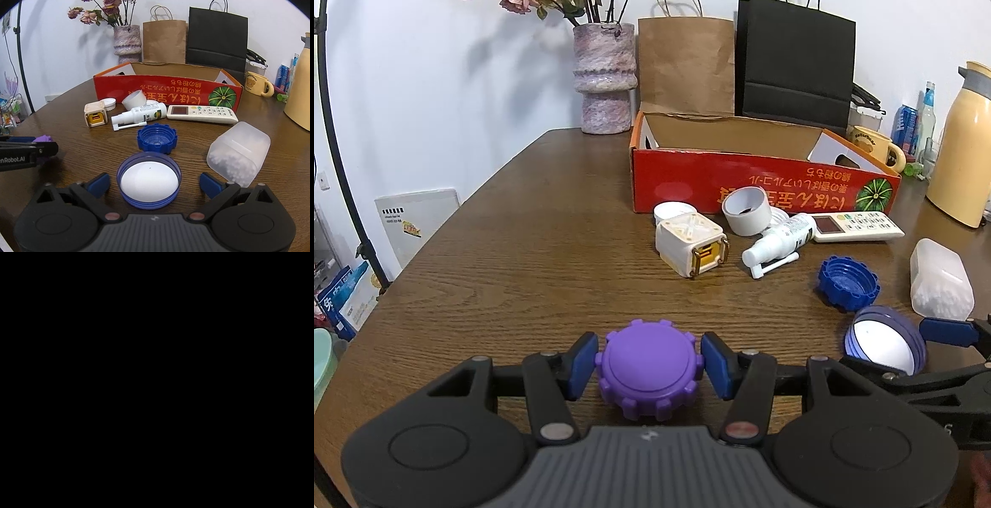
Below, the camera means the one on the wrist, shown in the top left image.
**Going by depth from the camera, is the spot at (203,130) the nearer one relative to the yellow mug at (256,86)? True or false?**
True.

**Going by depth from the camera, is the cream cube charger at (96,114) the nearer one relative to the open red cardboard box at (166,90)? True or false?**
True.

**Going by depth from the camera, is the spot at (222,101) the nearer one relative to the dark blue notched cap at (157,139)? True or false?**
False.

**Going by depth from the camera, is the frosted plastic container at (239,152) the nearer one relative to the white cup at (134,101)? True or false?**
True.

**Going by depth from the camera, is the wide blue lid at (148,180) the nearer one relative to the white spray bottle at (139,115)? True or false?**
True.

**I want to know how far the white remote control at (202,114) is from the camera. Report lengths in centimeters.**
24.2 centimeters.

